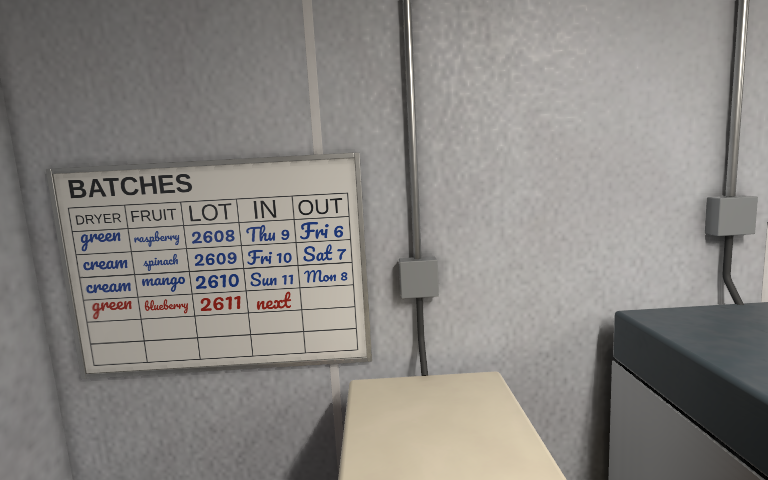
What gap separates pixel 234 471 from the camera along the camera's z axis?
1.286m

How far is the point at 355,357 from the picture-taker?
1.231 metres

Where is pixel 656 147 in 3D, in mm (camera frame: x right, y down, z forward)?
(722, -245, 1170)

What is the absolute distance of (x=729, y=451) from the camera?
2.636 feet

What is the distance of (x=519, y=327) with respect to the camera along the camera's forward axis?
123.9 centimetres

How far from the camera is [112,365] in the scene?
121.9cm

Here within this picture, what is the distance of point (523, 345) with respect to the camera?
1247mm

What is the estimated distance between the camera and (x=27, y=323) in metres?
1.146

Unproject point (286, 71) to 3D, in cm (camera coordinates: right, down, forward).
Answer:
(-24.7, -42.7, 111.8)

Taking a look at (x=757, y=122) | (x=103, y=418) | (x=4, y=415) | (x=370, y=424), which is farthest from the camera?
(x=103, y=418)

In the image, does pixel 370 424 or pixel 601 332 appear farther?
pixel 601 332

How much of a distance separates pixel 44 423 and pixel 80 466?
0.186 meters

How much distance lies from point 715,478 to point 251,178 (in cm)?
119.2

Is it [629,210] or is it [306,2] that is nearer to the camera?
[306,2]

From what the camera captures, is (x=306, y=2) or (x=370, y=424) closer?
(x=370, y=424)

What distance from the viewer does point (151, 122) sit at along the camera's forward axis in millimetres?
1130

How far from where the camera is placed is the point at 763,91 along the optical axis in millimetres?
1154

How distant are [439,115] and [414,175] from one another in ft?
0.558

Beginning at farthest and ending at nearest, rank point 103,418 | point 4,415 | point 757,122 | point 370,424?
point 103,418
point 757,122
point 4,415
point 370,424

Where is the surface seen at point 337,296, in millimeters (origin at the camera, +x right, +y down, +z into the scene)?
(-127, 154, 1204)

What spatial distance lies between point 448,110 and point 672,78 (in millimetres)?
586

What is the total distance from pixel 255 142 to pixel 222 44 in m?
0.250

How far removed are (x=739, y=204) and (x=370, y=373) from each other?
1076mm
